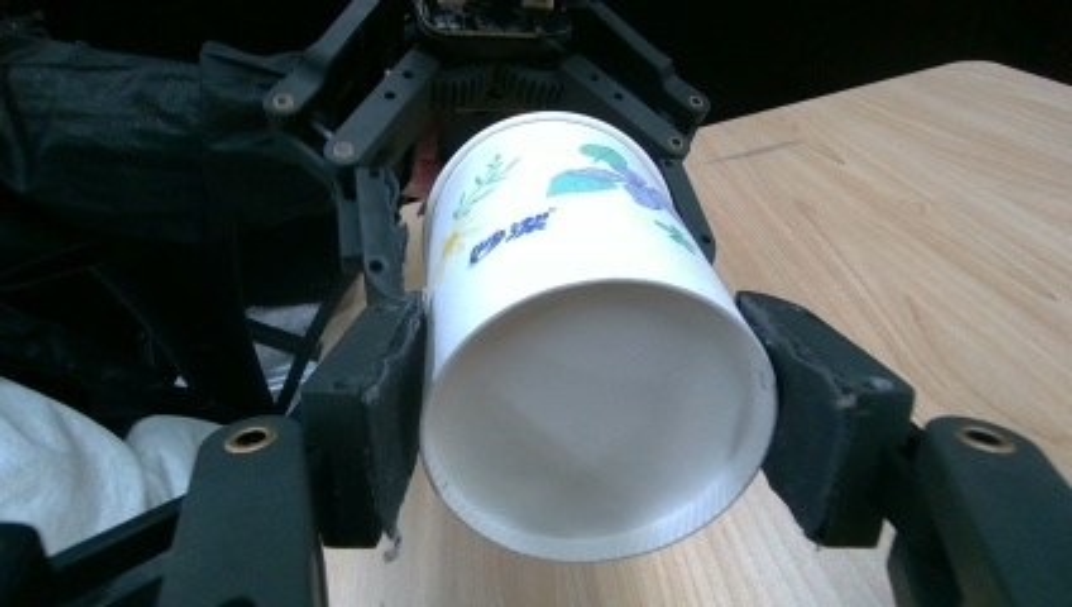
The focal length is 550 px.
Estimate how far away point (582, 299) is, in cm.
7.3
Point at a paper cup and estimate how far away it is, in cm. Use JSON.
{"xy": [597, 418], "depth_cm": 8.0}
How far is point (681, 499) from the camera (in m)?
0.086
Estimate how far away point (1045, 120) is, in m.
0.404
